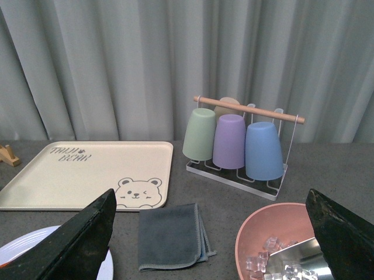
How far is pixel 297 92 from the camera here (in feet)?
2.292

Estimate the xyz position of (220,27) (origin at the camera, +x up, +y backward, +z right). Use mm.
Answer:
(307, -615, 89)

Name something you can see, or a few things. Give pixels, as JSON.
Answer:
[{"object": "plate", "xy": [23, 247]}]

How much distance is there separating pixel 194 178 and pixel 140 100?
281mm

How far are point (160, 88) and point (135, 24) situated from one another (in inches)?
6.98

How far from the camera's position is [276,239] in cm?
37.7

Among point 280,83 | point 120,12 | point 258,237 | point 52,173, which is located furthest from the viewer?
point 280,83

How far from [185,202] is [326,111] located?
20.56 inches

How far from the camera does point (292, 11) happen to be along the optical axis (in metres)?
0.561

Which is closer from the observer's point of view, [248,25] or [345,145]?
[248,25]

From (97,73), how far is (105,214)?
2.051ft

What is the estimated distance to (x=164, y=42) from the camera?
61.1 centimetres

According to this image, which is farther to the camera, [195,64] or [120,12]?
[195,64]

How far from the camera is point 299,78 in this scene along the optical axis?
0.680 metres

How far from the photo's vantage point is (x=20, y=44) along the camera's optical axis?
0.580m

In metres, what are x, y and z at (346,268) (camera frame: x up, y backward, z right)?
(-0.043, -0.079, 0.054)

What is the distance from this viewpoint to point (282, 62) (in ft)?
2.050

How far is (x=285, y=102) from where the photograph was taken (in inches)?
27.85
